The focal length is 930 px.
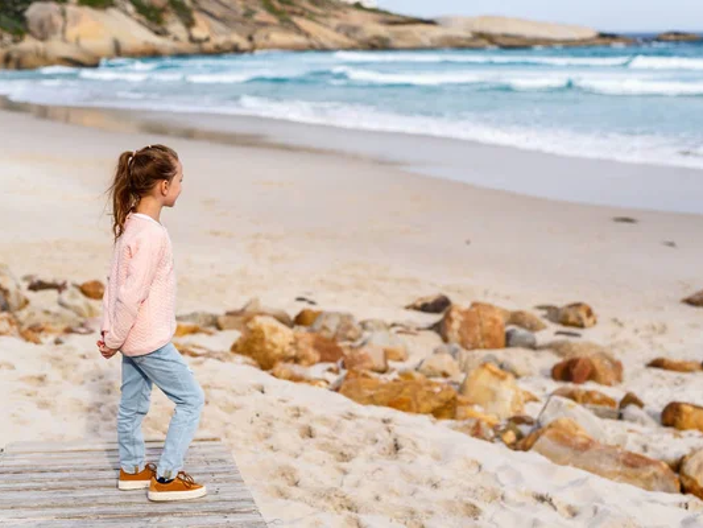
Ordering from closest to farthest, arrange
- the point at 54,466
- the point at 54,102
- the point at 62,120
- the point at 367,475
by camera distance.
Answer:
the point at 54,466, the point at 367,475, the point at 62,120, the point at 54,102

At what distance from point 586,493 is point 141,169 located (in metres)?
2.68

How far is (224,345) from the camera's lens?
23.7 feet

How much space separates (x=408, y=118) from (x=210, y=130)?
5.50 metres

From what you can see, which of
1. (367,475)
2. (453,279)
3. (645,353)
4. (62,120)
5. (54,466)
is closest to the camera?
(54,466)

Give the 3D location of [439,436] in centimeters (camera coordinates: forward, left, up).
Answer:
(519, -50, -96)

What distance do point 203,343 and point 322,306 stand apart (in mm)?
1513

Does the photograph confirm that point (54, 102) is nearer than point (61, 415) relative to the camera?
No

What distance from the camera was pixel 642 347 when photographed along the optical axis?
24.9ft

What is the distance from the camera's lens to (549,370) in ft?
23.7

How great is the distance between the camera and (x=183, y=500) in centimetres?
353

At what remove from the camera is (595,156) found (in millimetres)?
17632

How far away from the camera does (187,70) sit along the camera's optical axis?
53462mm

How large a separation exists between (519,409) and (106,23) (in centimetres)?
7318

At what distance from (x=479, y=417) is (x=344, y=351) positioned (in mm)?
1535

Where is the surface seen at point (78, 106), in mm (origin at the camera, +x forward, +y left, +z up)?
(28243, 8294, 4788)

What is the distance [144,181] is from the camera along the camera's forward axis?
339 centimetres

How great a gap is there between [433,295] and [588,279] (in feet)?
5.98

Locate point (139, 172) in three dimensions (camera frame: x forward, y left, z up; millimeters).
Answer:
(3377, 772, 333)

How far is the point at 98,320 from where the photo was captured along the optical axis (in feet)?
24.0

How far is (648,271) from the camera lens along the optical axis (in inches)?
386

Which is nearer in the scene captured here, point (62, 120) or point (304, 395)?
point (304, 395)

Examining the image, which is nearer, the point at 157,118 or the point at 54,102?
the point at 157,118
